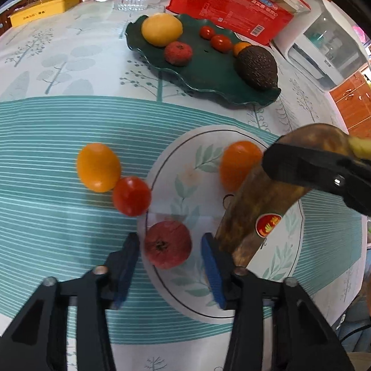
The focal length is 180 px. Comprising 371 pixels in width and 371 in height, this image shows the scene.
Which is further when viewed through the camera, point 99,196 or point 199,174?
point 199,174

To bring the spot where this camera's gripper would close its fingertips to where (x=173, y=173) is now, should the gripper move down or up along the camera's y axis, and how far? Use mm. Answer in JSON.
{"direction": "up", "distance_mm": 51}

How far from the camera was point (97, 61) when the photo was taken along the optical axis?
0.156 metres

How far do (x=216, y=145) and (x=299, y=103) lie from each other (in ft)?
0.902

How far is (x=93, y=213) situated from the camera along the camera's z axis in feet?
0.392

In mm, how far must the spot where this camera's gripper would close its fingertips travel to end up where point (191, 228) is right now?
24

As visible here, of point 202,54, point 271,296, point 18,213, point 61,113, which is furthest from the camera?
point 202,54

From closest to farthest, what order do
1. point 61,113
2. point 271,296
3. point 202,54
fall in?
point 271,296
point 61,113
point 202,54

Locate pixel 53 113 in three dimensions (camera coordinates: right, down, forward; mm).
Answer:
(-126, -73, 125)

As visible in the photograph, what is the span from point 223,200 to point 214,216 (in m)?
0.017

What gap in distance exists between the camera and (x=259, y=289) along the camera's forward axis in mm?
62

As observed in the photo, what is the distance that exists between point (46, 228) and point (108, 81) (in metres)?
0.159

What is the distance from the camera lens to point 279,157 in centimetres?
7.3

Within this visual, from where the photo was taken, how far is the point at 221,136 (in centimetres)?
17.8

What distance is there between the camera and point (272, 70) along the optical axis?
0.183 m

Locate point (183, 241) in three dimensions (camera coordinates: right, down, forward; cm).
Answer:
(-0.1, 3.9, 11.9)

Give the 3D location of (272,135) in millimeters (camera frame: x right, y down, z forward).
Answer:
(120, -68, 212)

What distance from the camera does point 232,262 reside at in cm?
8.6

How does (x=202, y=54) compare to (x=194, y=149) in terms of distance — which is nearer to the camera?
(x=194, y=149)

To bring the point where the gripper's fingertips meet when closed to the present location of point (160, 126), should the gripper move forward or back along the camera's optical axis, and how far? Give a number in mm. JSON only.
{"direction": "forward", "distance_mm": 29}

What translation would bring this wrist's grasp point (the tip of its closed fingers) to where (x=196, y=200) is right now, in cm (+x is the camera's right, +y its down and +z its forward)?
(2.3, -2.7, 2.2)

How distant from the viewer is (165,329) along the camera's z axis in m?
0.112

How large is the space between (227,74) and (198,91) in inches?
2.81

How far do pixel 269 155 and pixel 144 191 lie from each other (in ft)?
0.260

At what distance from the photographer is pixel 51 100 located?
0.127 meters

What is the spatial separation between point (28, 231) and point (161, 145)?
0.140m
